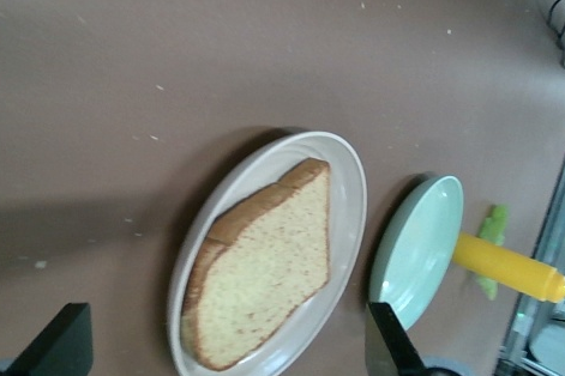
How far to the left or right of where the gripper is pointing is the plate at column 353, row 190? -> Right: 9 centimetres
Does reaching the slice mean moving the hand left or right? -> Right
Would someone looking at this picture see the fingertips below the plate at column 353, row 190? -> Yes
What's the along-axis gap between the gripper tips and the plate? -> 22 centimetres
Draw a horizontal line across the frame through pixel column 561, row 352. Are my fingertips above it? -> Yes
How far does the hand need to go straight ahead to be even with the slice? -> 16 centimetres
